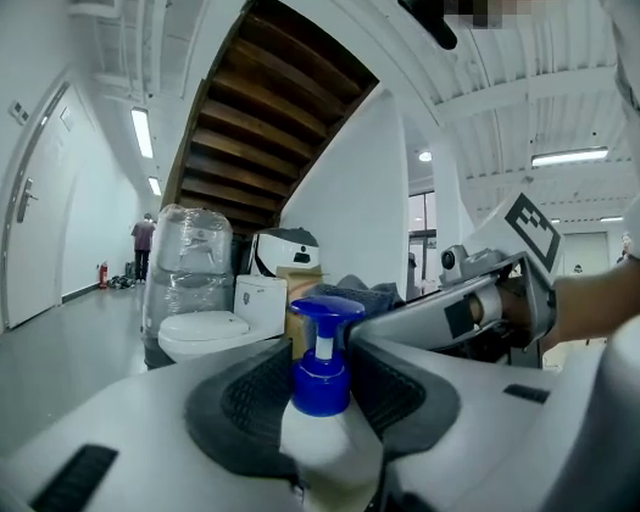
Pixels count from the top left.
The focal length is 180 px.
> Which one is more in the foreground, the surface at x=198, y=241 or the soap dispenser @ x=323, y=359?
The soap dispenser @ x=323, y=359.
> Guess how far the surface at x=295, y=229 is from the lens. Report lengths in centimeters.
Around 150.8 cm.
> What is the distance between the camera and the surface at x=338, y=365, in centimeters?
Around 8.9 cm.
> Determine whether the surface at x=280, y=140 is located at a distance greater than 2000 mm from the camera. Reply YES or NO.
NO.
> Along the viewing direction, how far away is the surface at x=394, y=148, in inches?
Around 49.4 in.
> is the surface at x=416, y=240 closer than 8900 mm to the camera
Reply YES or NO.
YES.
